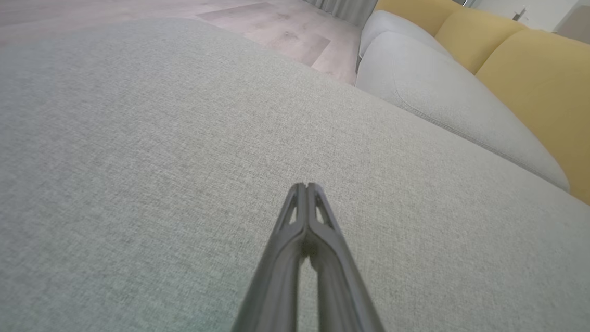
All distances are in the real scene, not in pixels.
- pixel (406, 150) ↔ pixel (180, 331) distance: 259 mm.
- pixel (243, 161) ↔ pixel (507, 96) distance: 1347 mm.
- pixel (168, 168) ↔ pixel (42, 194) distance: 63 mm.
- pixel (243, 161) range from camera: 191 mm.
- pixel (406, 150) camera depth: 280 mm.
- pixel (507, 96) camera distance: 1069 mm.
- viewer distance to pixel (42, 194): 134 mm.
